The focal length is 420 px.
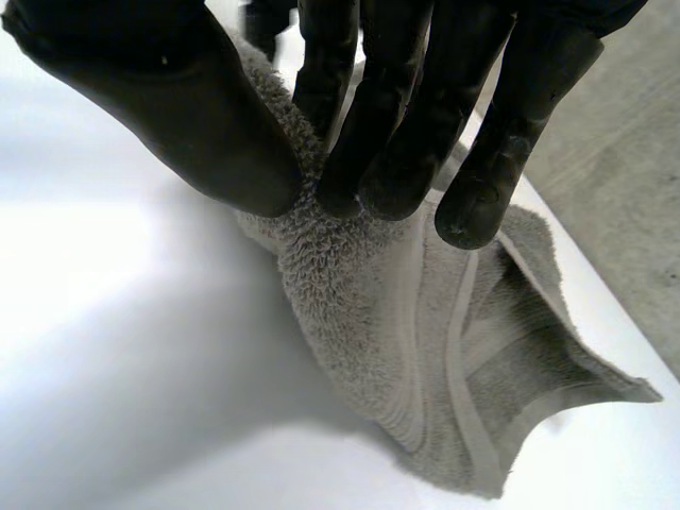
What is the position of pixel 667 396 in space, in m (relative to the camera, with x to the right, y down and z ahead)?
(0.437, 0.192, 0.547)

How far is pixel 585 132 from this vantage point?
25.41 inches

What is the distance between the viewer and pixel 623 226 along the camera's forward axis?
0.620 m

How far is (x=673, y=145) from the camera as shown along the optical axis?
22.45 inches

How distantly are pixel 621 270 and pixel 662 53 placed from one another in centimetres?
30.6

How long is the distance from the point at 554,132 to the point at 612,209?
15.4cm

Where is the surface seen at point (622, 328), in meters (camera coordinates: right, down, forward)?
(0.407, 0.110, 0.590)

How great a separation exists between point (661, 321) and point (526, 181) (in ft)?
0.943

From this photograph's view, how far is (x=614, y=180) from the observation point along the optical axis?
0.623 meters

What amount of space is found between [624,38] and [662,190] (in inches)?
8.95

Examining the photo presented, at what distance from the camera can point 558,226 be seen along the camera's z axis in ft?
2.187

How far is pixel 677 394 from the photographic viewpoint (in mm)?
561

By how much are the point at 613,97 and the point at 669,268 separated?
261 mm

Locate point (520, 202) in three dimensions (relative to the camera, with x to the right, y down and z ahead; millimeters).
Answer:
(279, -75, 634)

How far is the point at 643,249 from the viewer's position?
0.604 metres

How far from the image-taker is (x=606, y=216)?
63.5 centimetres

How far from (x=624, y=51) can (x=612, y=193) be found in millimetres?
205

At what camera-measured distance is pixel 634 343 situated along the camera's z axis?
0.584 metres
